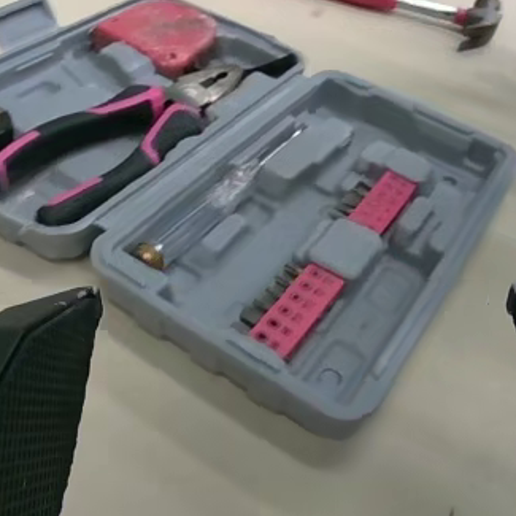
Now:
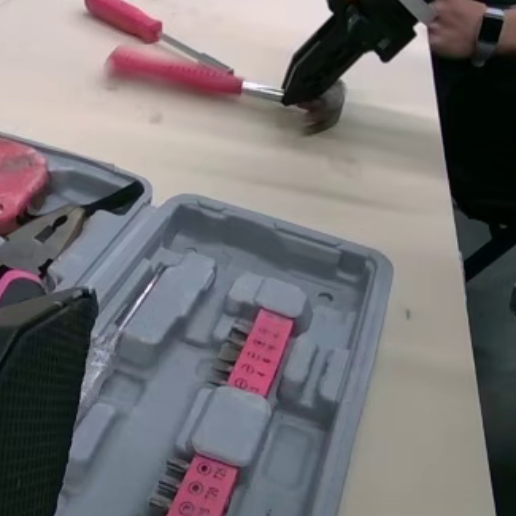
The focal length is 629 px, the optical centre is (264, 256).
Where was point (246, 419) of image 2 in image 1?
[359, 246]
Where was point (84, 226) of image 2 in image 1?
[242, 82]
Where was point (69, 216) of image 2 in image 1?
[229, 73]
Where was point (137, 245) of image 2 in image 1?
[285, 103]
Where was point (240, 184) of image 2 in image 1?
[386, 78]
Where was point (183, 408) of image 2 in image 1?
[304, 234]
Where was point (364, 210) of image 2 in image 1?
[503, 118]
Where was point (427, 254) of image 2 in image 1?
out of view
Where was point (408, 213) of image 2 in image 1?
out of view
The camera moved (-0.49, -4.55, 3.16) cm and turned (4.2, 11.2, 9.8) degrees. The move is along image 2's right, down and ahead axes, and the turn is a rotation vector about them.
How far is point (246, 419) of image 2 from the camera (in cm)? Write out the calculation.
Same point in image 1: (359, 246)
Lens distortion: small
Corrected for the turn = (359, 246) rotated by (-4.2, -11.2, -9.8) degrees = (237, 287)
Disparity in y = 287 - 419 = -132 px
Pixels from centre = 287 - 256 = 31 px
Depth = (focal length * move down - pixels from centre * move ahead) / disparity = (629 * (-4.55) - 31 * 3.16) / (-132) = (-2861.95 - 97.96) / (-132) = -2959.91 / (-132) = 22.4 cm
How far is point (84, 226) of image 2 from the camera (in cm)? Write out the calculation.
Same point in image 1: (242, 82)
Lens distortion: small
Corrected for the turn = (242, 82) rotated by (-4.2, -11.2, -9.8) degrees = (92, 143)
Disparity in y = 143 - 226 = -83 px
Pixels from centre = 143 - 256 = -113 px
Depth = (focal length * move down - pixels from centre * move ahead) / disparity = (629 * (-4.55) - (-113) * 3.16) / (-83) = (-2861.95 - (-357.08)) / (-83) = -2504.87 / (-83) = 30.2 cm
